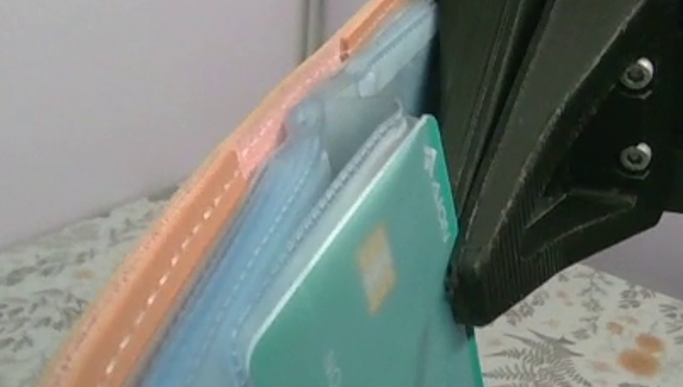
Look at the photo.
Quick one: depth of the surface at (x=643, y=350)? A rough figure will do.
Estimated at 69 cm.
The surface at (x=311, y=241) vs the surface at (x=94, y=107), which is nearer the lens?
Should be the surface at (x=311, y=241).
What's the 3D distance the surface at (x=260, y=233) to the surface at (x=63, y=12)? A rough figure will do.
Just about 76 cm.
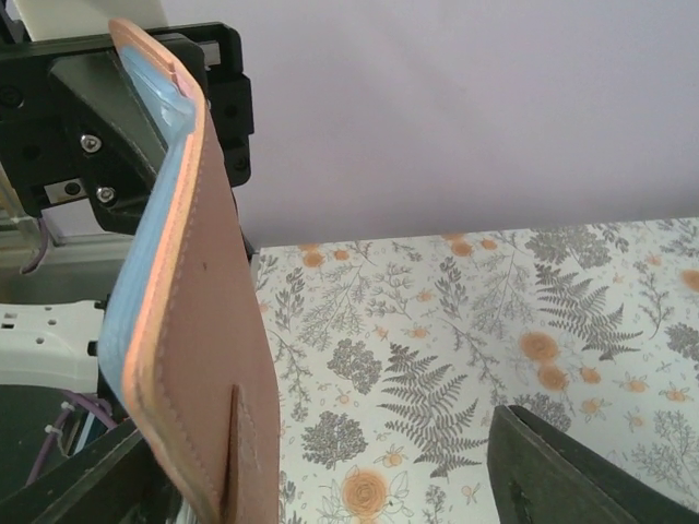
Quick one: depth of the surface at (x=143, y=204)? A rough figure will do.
Estimated at 18 cm.
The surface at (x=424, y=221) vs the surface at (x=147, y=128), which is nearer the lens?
Should be the surface at (x=147, y=128).
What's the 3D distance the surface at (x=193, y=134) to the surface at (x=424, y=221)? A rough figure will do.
Just about 63 cm.
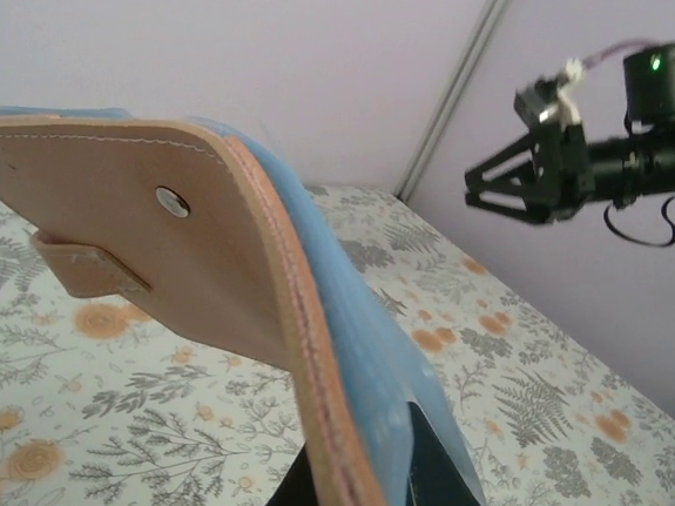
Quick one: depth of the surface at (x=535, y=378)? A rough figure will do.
Estimated at 64 cm.
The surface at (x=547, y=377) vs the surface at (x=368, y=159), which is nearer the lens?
Should be the surface at (x=547, y=377).
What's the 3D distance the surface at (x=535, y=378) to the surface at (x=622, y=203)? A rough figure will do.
Just about 30 cm.
